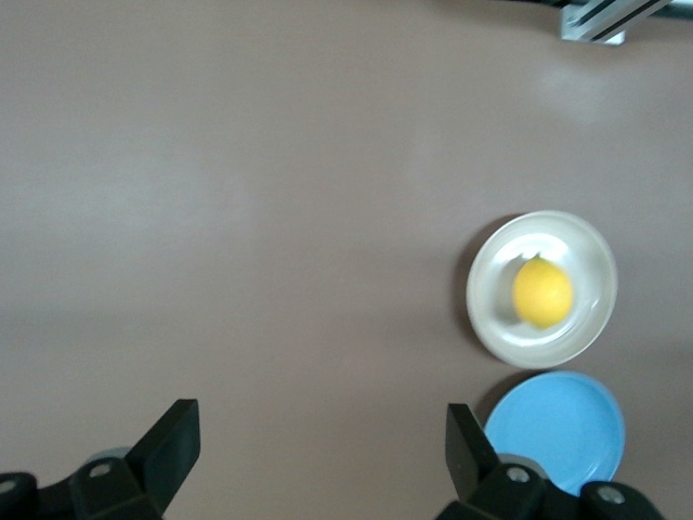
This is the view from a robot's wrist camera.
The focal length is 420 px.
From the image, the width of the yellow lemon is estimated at 7.0 cm.
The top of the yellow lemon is 6.8 cm above the work surface.
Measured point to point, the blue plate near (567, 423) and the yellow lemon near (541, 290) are 20.8 cm apart.
